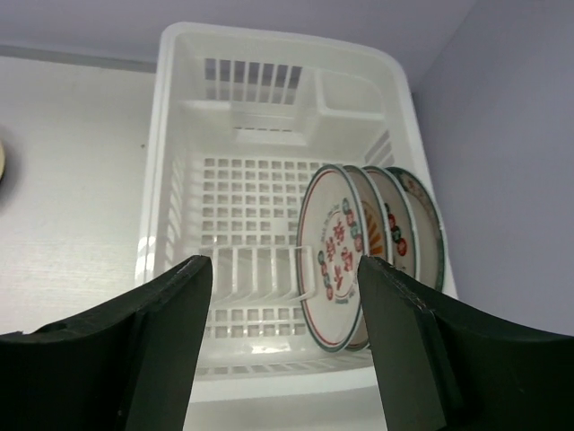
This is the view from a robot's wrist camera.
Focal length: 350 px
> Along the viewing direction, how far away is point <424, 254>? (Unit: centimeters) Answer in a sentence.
Point <424, 254> is at a depth of 31.8 cm.
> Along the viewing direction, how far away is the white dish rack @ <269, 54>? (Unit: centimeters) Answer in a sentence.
The white dish rack @ <269, 54> is at a depth of 47.3 cm.
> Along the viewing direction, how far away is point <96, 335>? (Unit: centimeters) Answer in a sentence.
Point <96, 335> is at a depth of 6.4 cm.
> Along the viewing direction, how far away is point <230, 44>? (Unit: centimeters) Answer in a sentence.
Point <230, 44> is at a depth of 45.6 cm.
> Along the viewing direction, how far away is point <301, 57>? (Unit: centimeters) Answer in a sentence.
Point <301, 57> is at a depth of 48.0 cm.
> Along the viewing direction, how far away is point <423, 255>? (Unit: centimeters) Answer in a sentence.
Point <423, 255> is at a depth of 31.8 cm.
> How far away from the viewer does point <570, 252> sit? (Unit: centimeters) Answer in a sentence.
The distance from the camera to point <570, 252> is 35.0 cm.
